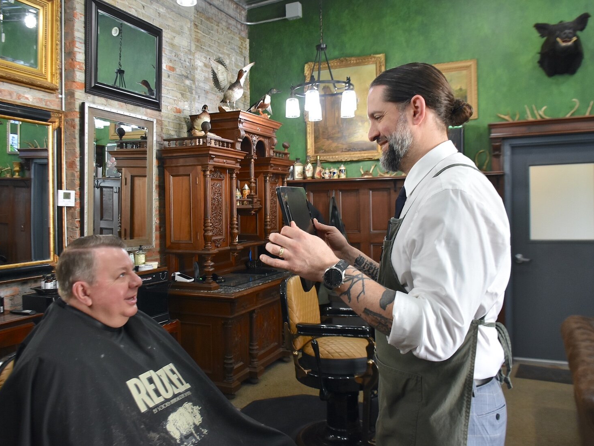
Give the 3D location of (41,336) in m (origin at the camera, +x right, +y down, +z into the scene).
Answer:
(-0.93, 0.41, 1.70)

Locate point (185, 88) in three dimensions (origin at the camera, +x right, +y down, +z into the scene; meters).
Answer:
(-1.15, -1.39, 4.84)

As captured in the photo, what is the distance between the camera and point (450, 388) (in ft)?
3.90

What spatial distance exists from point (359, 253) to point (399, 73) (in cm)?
66

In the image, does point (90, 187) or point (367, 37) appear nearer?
point (90, 187)

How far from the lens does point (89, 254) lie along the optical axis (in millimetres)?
1846

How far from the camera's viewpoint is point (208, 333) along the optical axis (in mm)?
4108

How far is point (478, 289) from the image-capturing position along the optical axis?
3.48ft

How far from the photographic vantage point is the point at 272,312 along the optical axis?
188 inches

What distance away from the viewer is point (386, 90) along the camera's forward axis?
1.36 metres

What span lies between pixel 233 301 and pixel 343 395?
1273mm

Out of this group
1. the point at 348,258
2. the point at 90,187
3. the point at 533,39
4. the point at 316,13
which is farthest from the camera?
the point at 316,13

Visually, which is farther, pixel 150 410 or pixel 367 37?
pixel 367 37

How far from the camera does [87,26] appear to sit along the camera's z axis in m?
3.56

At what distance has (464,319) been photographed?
3.41 ft

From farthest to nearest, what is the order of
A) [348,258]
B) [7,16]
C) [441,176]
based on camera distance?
1. [7,16]
2. [348,258]
3. [441,176]

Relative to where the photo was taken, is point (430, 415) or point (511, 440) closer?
point (430, 415)

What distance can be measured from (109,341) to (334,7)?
5.25 meters

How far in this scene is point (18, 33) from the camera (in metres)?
3.09

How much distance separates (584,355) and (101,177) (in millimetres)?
3444

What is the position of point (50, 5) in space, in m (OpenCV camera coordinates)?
(-1.75, -1.54, 3.30)

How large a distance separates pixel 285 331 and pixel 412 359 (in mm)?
2014

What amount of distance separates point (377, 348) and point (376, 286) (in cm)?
36
